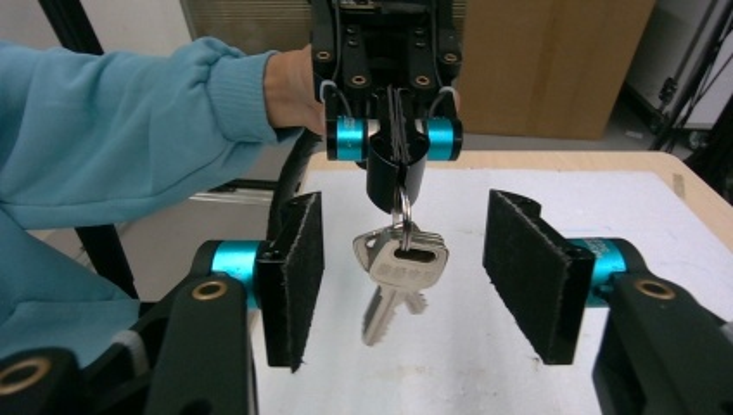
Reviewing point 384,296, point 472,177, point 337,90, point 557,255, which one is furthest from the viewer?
point 472,177

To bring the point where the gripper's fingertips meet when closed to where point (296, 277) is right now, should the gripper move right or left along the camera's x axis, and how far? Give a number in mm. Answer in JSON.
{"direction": "left", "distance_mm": 24}

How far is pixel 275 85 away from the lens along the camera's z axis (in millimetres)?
276

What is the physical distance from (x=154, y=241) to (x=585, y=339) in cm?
168.2

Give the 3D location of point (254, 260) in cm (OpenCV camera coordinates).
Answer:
(-2.4, 1.1, 8.1)

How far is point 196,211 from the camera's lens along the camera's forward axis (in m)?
1.756

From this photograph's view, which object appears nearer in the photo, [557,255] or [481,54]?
[557,255]

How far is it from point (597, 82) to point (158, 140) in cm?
198.0

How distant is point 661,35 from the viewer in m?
1.821

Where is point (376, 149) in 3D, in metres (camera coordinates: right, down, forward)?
(0.003, -0.020, 0.130)

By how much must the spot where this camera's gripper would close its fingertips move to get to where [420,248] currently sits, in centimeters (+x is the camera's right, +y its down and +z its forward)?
(0.9, 0.7, 1.0)

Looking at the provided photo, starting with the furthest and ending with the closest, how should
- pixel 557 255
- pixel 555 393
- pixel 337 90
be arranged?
pixel 555 393
pixel 337 90
pixel 557 255

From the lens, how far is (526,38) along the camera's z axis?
65.31 inches

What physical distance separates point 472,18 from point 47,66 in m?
1.674

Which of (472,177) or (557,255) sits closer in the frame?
(557,255)

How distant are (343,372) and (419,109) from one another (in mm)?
249

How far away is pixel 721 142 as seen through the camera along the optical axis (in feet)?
3.671

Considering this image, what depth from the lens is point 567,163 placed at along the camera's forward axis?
582 millimetres

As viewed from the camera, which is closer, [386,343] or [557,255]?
[557,255]

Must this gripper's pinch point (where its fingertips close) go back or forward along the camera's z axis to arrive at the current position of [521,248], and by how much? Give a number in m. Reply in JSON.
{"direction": "back", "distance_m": 0.020}

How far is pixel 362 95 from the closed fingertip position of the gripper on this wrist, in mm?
66

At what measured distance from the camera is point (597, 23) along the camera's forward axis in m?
1.591

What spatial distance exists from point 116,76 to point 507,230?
338 millimetres

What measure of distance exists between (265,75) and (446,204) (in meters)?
0.299

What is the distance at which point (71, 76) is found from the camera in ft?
1.015

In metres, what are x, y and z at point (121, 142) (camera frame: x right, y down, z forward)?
(-0.203, -0.053, 0.310)

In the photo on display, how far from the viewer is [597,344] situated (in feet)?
1.090
